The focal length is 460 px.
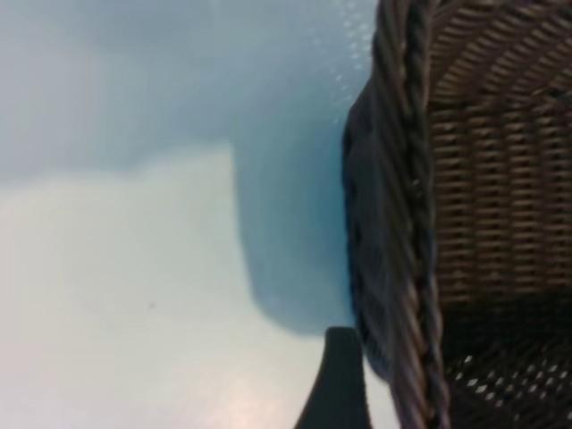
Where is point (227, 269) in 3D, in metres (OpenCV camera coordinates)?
(-0.029, 0.030, 0.208)

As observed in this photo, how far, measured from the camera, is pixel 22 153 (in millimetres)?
169

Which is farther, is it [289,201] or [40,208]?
[289,201]

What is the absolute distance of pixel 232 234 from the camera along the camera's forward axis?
0.207 metres

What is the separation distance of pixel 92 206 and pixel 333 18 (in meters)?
0.136

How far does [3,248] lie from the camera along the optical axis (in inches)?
6.70

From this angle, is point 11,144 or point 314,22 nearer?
point 11,144

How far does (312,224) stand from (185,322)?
0.073 meters

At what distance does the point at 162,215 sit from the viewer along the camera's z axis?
0.640 feet

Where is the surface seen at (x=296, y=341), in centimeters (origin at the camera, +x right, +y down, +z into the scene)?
(0.2, 6.7, 22.3)

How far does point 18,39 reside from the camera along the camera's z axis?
16.9 centimetres

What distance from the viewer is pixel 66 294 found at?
0.604 ft

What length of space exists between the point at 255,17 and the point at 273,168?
0.218ft

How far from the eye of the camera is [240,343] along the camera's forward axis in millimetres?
213

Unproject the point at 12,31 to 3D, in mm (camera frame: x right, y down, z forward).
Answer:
(-101, -62, 168)

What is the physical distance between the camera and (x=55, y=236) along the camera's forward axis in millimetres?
178

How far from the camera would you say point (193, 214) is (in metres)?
0.200

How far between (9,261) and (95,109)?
0.213 ft

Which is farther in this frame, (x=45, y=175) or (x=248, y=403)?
(x=248, y=403)

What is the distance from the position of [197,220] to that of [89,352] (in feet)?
0.225

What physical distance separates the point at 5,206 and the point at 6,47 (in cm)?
5.7
